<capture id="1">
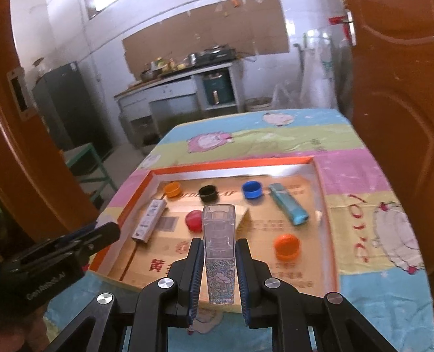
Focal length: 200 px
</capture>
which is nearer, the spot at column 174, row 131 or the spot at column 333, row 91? the spot at column 174, row 131
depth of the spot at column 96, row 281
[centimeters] 23.2 centimeters
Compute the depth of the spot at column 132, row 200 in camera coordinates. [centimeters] 32.7 centimeters
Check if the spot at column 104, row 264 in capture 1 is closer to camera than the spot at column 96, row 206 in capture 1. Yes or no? yes
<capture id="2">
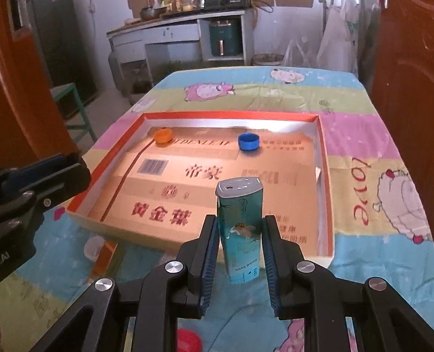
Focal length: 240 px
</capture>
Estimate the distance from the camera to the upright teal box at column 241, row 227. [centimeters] 11.5 centimeters
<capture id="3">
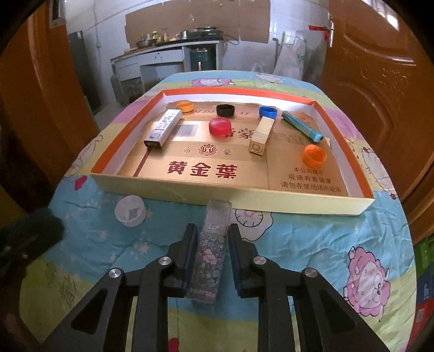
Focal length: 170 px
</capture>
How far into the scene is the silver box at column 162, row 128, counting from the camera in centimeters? 20.9 centimeters
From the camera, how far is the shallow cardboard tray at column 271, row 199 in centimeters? 12.8 centimeters
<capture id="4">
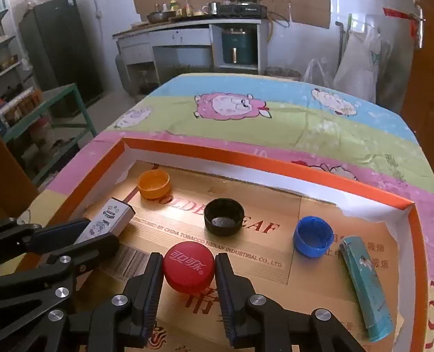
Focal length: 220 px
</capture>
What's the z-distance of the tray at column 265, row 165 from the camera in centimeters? 17.8 centimeters
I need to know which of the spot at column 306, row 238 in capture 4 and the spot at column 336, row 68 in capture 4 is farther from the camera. the spot at column 336, row 68 in capture 4
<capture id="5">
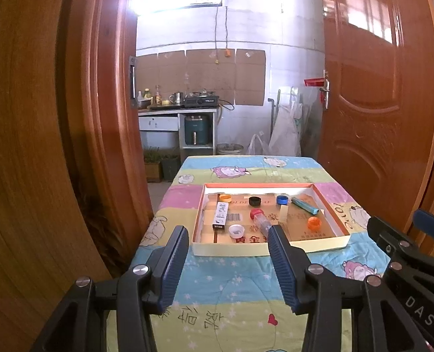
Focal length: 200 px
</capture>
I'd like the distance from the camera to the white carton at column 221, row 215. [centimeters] 42.6 centimeters
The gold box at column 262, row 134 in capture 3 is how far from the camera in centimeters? 18.1 centimeters
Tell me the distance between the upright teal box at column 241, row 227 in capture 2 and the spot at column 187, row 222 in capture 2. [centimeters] 14.8 centimeters
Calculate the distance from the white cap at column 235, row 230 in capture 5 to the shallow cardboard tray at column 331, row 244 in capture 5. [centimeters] 19.1 centimeters
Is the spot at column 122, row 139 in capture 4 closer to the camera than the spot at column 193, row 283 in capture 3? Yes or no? no
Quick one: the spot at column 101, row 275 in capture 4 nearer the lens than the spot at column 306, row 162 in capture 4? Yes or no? yes
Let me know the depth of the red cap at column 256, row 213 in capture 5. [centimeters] 42.9 centimeters
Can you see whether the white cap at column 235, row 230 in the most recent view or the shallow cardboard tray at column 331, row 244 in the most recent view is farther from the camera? the white cap
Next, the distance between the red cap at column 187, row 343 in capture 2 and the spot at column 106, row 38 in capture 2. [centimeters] 290.2 centimeters
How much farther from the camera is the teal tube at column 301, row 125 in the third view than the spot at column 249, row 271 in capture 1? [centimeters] 12.5 centimeters
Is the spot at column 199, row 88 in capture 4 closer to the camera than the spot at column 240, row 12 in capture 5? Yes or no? yes
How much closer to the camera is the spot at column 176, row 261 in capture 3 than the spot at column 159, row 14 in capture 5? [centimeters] 170.4 centimeters
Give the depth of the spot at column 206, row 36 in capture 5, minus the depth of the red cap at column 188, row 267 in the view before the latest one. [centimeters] 179.2 centimeters
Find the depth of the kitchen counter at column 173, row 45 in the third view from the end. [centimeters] 111.3 centimeters
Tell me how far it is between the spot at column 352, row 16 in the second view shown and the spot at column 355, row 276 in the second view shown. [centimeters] 142.4 centimeters
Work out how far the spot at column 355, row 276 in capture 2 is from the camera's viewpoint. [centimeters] 17.5 centimeters
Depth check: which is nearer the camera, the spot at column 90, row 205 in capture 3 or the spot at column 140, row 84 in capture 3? the spot at column 90, row 205 in capture 3
